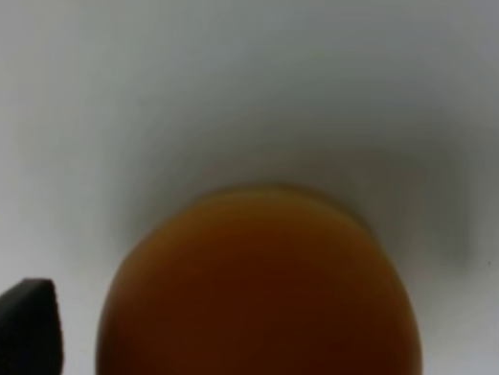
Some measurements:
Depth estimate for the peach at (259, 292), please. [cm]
Around 11 cm
